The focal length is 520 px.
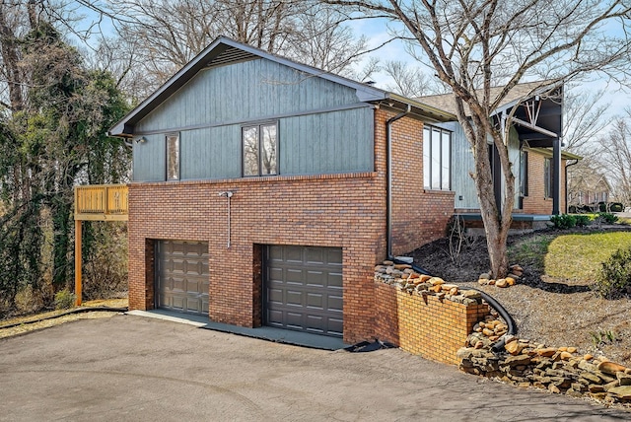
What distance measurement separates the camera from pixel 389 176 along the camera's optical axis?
11352 mm

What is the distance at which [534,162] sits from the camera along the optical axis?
2003 centimetres

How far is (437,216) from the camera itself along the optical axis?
13391mm

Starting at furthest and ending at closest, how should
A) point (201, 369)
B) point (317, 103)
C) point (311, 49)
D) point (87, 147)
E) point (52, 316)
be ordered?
1. point (311, 49)
2. point (87, 147)
3. point (52, 316)
4. point (317, 103)
5. point (201, 369)

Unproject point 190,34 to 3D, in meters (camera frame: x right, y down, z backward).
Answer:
(-5.57, -7.91, -23.19)

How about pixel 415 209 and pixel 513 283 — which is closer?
pixel 513 283

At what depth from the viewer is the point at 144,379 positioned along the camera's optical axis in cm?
901

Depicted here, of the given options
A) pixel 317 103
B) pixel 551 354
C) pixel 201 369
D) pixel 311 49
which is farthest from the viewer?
pixel 311 49

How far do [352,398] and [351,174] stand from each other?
209 inches

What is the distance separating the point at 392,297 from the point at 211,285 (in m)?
5.59

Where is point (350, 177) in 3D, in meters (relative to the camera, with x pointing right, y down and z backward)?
(0.76, -0.72, -11.31)

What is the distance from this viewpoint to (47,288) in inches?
750

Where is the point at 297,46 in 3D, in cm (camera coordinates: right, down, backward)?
(-79, -710, -2245)

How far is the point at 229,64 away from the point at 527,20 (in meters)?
7.31

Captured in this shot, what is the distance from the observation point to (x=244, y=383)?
27.8 feet

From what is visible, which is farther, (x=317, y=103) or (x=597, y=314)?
(x=317, y=103)

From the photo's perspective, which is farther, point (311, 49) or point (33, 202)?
point (311, 49)

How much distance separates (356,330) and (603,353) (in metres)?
5.32

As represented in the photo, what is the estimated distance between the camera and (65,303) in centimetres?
1747

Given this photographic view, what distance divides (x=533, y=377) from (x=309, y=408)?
121 inches

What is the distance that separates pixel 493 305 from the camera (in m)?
8.51

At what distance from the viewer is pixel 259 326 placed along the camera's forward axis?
1316cm

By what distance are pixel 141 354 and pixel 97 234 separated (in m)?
10.2
